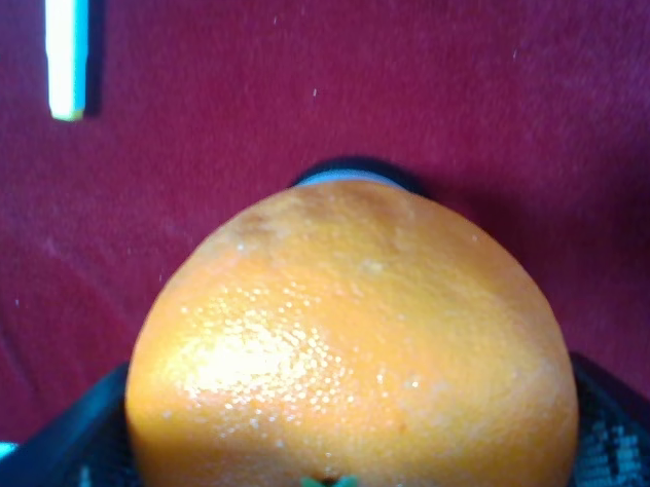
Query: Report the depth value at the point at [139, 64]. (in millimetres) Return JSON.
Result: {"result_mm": 296}
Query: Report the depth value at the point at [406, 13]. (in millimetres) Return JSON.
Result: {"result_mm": 270}
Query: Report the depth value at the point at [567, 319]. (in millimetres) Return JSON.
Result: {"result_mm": 307}
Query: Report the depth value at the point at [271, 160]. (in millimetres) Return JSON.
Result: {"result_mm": 303}
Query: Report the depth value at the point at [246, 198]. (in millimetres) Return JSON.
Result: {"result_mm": 312}
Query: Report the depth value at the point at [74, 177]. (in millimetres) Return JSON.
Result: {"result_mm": 322}
